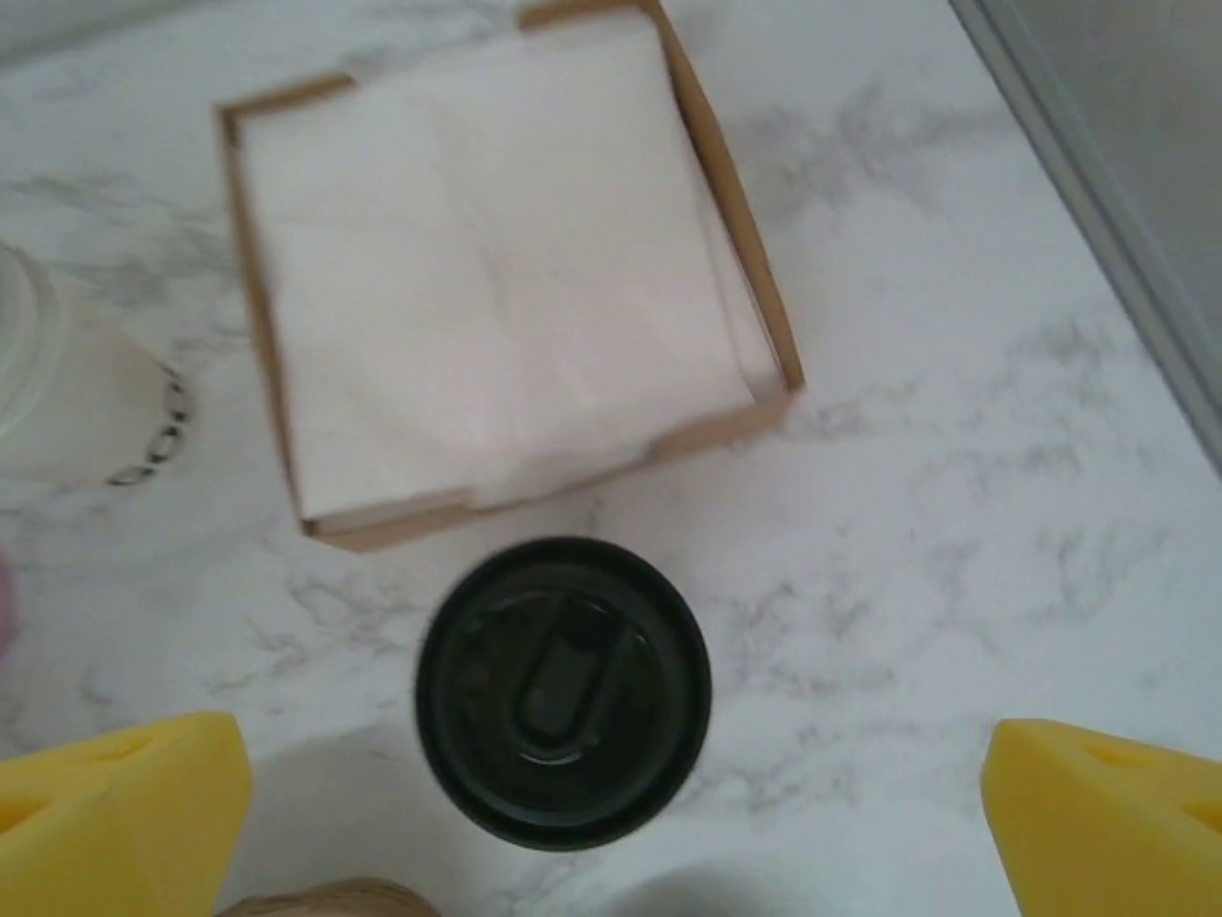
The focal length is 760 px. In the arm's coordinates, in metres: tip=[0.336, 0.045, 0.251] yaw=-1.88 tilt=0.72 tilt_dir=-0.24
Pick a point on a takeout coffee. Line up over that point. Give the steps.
Takeout coffee: pixel (564, 690)
Where the gripper would land: (639, 707)
Offset right in the image ≈ -0.021 m
Offset up in the image ≈ 0.005 m
Image right, in the arm's axes = (cos(yaw), sin(yaw)) = (cos(-1.88), sin(-1.88)) = (-0.304, -0.953)
Image up, in the arm's axes = (-sin(yaw), cos(yaw)) = (0.953, -0.304)
Move = offset right × image right + offset up × image up = -0.021 × (-0.304, -0.953) + 0.005 × (0.953, -0.304) = (0.011, 0.018) m
New position = tip + move = (0.336, 0.045) + (0.011, 0.018) = (0.347, 0.063) m
Length of the move = √(0.011² + 0.018²) = 0.021 m
Lined up before the move (within 0.02 m)? 0.021 ≥ 0.02, so no
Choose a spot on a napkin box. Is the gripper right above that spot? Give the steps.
Napkin box: pixel (497, 270)
Where the gripper would land: (639, 707)
Offset right in the image ≈ -0.064 m
Offset up in the image ≈ 0.177 m
Image right, in the arm's axes = (cos(yaw), sin(yaw)) = (cos(-1.88), sin(-1.88)) = (-0.304, -0.953)
Image up, in the arm's axes = (-sin(yaw), cos(yaw)) = (0.953, -0.304)
Move = offset right × image right + offset up × image up = -0.064 × (-0.304, -0.953) + 0.177 × (0.953, -0.304) = (0.188, 0.007) m
New position = tip + move = (0.336, 0.045) + (0.188, 0.007) = (0.524, 0.052) m
Length of the move = √(0.188² + 0.007²) = 0.188 m
Lined up (within 0.02 m)? 0.188 ≥ 0.02, so no
